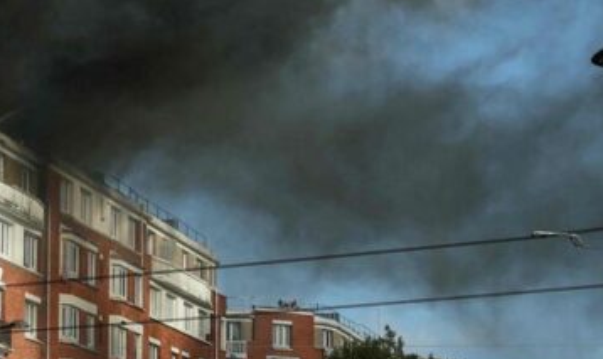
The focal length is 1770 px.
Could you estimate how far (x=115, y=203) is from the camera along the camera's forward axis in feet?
244

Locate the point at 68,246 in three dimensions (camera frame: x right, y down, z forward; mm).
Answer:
(-9581, 2770, 72341)

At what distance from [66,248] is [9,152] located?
10287 millimetres

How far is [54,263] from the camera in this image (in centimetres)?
7324

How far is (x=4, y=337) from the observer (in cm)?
5291

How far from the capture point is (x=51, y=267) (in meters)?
73.3

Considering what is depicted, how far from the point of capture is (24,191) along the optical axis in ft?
223

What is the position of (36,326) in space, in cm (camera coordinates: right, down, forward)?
(-1142, 631, 7575)

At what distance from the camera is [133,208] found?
3011 inches

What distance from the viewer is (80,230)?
72.9 meters

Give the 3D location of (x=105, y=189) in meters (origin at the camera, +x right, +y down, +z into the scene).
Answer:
(-8.00, 0.41, 71.92)

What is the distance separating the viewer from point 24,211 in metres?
70.1

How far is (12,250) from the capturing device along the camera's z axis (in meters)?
71.5
